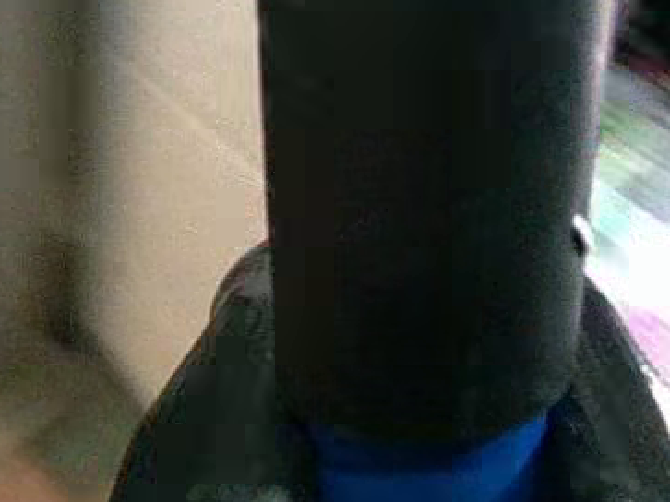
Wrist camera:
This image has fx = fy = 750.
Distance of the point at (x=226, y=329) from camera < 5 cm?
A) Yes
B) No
B)
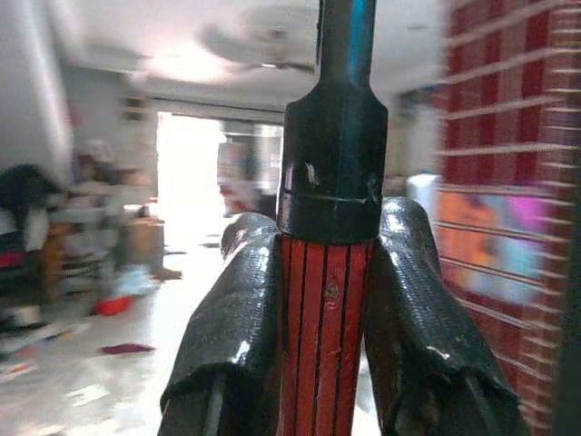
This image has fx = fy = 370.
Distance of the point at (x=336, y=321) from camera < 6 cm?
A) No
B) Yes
A)
